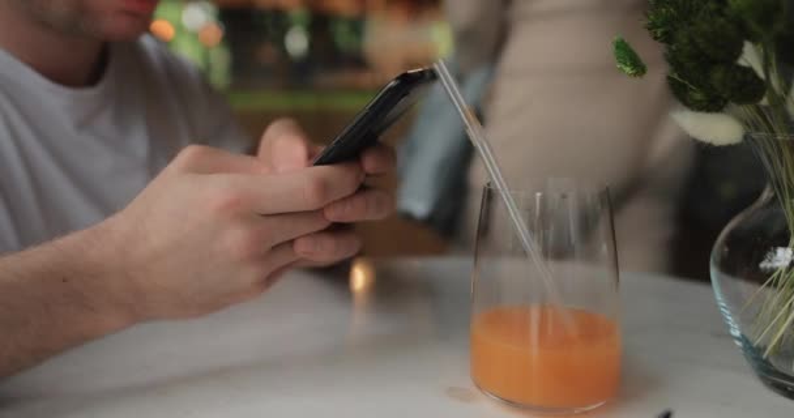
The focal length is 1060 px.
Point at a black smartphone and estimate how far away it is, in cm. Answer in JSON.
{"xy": [378, 116], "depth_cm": 52.9}
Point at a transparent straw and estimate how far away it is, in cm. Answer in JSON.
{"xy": [502, 186], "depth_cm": 54.1}
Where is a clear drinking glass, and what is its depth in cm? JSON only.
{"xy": [549, 307], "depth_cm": 53.7}
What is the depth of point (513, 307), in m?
0.542
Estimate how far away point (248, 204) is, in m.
0.554
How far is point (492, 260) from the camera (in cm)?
55.1
